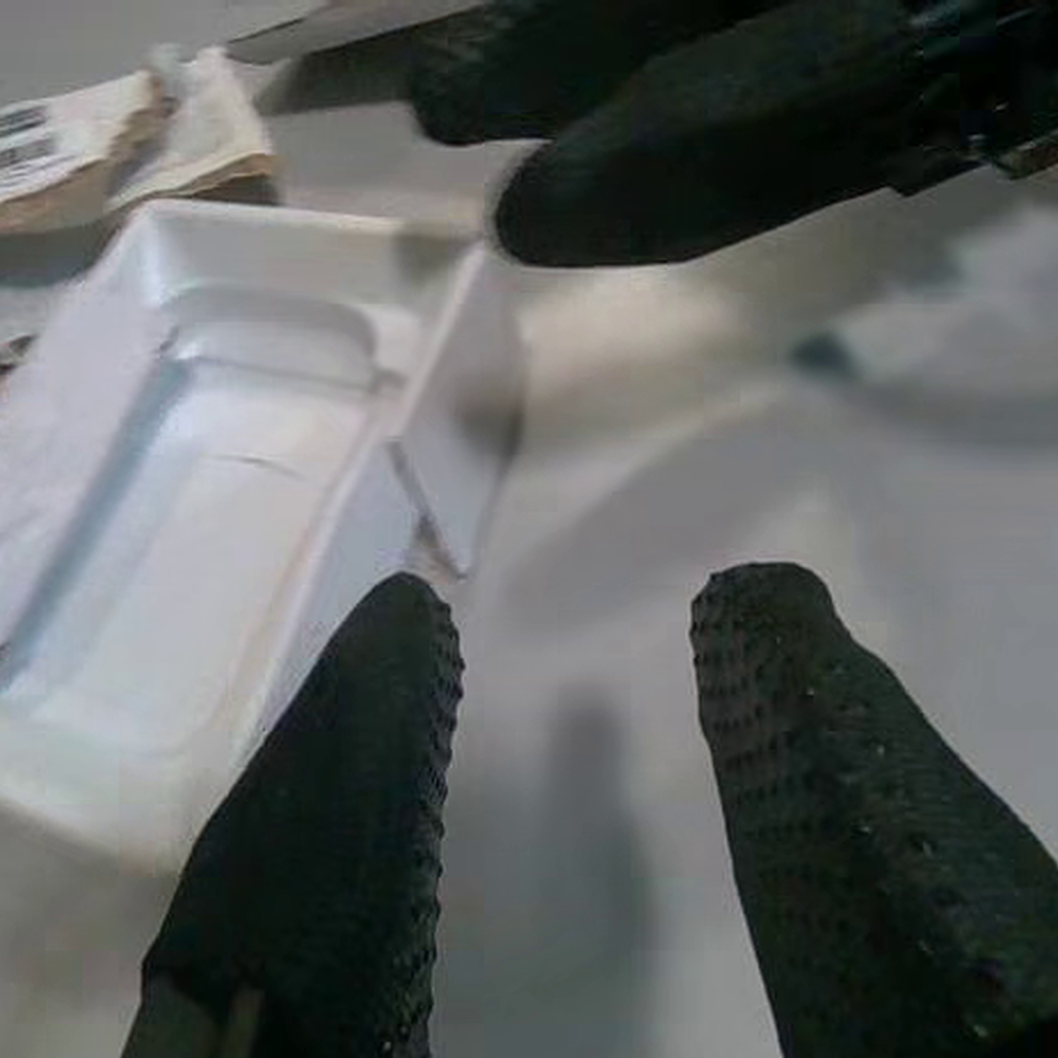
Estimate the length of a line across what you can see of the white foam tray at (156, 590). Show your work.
Physical size: about 14.1 cm
Opposite edges: (3, 806), (413, 229)
Size in the image = sqrt((413 - 3)^2 + (806 - 229)^2) = 708 px
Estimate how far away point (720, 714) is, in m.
0.093
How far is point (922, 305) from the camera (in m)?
0.200
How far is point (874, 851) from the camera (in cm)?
6.1
